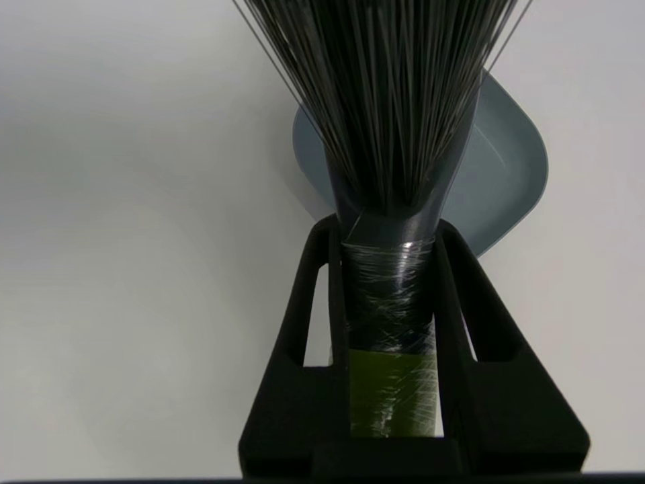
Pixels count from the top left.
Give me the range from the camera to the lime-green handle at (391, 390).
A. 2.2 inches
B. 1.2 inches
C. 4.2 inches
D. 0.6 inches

C.

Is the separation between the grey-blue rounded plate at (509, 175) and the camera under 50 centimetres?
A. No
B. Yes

B.

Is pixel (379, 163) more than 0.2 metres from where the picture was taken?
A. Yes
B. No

B.

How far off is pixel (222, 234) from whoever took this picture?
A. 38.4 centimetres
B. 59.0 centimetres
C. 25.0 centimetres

C.

